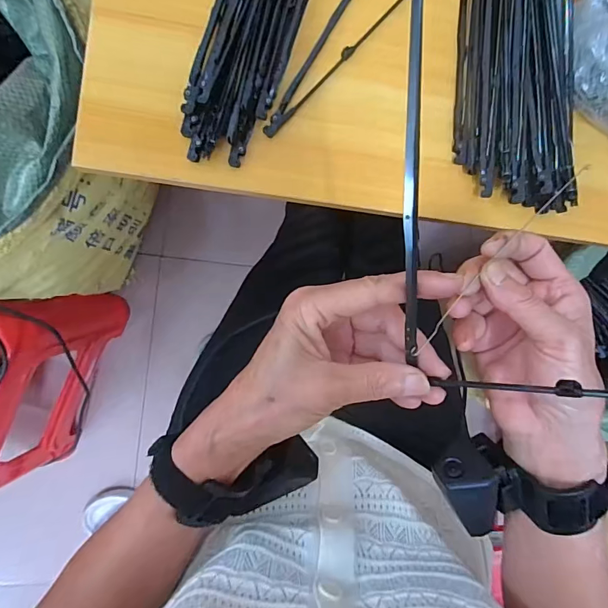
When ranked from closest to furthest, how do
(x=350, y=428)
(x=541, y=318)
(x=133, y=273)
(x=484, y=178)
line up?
(x=541, y=318)
(x=484, y=178)
(x=350, y=428)
(x=133, y=273)

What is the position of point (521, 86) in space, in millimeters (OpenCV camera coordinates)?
(162, -162, 290)

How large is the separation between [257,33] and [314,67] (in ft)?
0.145

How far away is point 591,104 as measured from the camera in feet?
0.976

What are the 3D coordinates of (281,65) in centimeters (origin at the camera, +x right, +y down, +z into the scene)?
(-1.5, -16.6, 28.2)

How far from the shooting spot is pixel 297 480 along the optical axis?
28.0cm

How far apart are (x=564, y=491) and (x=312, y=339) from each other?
0.164 meters

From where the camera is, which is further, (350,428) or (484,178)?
(350,428)

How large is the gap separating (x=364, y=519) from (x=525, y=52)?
0.364m

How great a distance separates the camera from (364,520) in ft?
1.005

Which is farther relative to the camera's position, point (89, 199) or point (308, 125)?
point (89, 199)

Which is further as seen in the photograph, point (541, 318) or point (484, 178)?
point (484, 178)

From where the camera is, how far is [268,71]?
0.280 m

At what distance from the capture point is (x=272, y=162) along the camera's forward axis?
29.6 centimetres

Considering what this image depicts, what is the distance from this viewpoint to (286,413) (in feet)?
0.692

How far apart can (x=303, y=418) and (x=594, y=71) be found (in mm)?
320

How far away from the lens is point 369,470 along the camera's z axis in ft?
1.079

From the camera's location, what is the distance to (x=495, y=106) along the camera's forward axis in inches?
11.55

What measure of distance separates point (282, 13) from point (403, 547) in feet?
1.261

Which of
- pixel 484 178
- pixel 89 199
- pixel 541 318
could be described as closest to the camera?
pixel 541 318

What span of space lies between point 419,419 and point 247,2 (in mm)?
366

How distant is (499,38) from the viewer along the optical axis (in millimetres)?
291

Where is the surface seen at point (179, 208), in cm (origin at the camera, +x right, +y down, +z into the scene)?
(-23.7, -18.4, 80.4)
